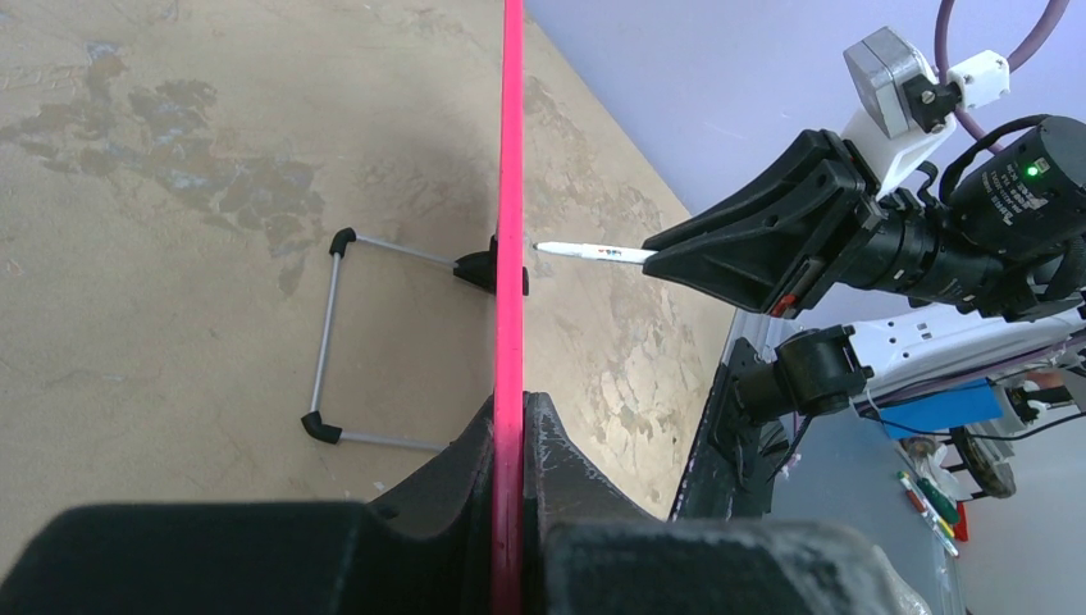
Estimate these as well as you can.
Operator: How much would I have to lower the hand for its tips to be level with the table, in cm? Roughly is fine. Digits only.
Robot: 23
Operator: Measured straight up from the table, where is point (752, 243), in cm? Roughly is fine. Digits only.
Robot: 22
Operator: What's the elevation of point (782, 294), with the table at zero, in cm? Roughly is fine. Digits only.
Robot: 22
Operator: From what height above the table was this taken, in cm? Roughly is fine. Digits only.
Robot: 34
